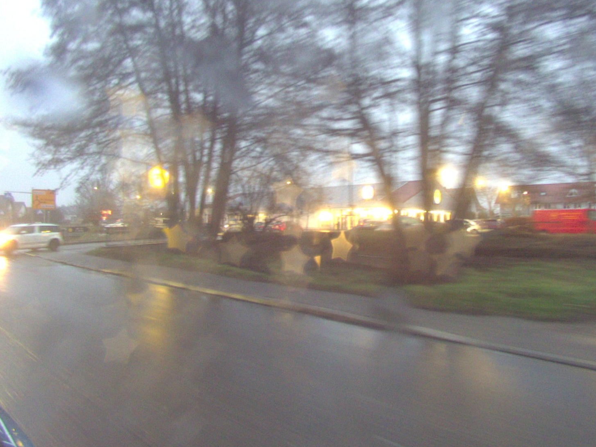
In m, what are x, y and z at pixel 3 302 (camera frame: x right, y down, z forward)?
(-5.73, 1.48, 8.37)

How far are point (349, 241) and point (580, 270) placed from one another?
29.1ft

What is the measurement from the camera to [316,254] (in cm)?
1754

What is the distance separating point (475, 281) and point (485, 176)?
2.73 m

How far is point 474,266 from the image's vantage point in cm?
1207

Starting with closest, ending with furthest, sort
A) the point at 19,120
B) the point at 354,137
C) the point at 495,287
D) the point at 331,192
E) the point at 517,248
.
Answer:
the point at 495,287 < the point at 354,137 < the point at 517,248 < the point at 19,120 < the point at 331,192

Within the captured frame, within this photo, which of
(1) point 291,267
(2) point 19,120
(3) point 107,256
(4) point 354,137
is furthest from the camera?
(3) point 107,256

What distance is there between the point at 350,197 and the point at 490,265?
11997mm

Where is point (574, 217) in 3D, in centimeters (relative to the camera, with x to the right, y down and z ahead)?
(1602, -31, 2276)

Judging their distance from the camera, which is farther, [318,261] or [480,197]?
[318,261]

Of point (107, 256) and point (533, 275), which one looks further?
point (107, 256)

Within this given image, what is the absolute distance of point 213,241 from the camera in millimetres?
17213

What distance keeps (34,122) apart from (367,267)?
1218cm

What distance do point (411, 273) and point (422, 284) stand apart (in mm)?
559

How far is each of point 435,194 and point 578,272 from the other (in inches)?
162

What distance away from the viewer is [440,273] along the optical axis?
1051cm

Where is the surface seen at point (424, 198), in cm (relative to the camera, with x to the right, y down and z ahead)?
(356, -69, 1128)

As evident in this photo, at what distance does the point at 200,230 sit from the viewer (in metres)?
19.0

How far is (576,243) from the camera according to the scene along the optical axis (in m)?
11.6

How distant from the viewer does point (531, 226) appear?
17.6m

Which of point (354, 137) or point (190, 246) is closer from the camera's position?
point (354, 137)

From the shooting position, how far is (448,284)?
10.5 meters

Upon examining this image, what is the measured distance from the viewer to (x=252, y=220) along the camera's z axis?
86.0ft
